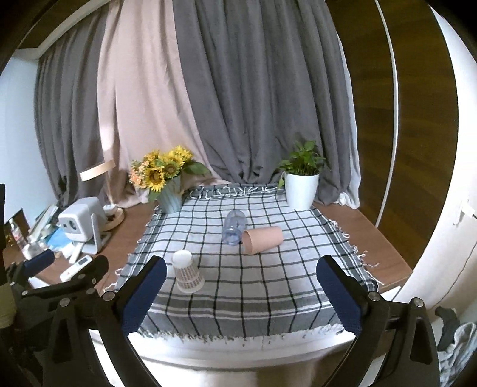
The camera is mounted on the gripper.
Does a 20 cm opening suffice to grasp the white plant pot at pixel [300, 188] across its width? Yes.
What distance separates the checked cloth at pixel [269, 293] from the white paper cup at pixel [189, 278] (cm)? 18.9 cm.
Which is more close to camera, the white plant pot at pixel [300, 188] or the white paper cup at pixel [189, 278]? The white paper cup.
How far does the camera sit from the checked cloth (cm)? 39.3 cm.
